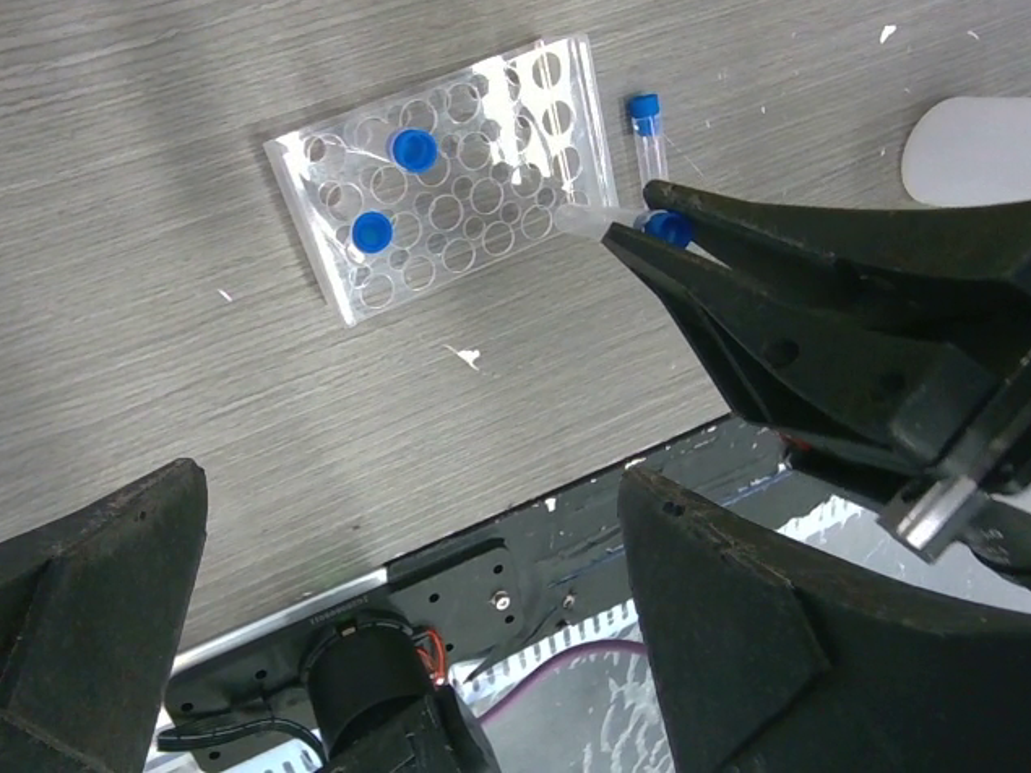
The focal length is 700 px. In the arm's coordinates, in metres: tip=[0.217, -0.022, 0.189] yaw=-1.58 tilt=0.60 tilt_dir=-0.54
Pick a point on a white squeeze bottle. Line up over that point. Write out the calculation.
White squeeze bottle: at (997, 151)
Spot straight below the gripper: (280, 291)
Gap right in the picture: about 0.361 m
Gap up in the picture: about 0.057 m
Picture right, in the arm's axes = (cos(yaw), sin(yaw)) = (cos(-1.58), sin(-1.58)) = (-0.009, -1.000)
Picture up, in the arm's axes = (-sin(yaw), cos(yaw)) = (1.000, -0.009)
Move = gap right * picture right + gap up * picture up = 0.361 * (-0.009, -1.000) + 0.057 * (1.000, -0.009) = (0.054, -0.362) m
Goal = tip + move = (0.217, -0.022) + (0.054, -0.362) = (0.271, -0.384) m
Distance to move = sqrt(0.054^2 + (-0.362)^2) = 0.366 m
Already lined up (within 0.02 m)? 0.366 >= 0.02, so no
